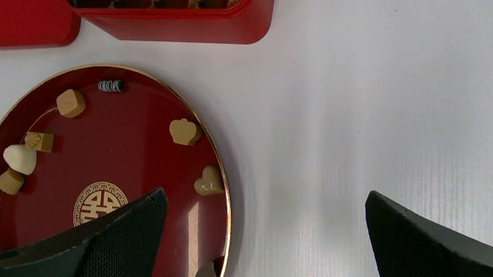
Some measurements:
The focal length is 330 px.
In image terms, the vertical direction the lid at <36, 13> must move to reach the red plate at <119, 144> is down.
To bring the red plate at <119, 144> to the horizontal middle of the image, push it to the right.
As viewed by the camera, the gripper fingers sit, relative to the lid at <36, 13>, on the right.
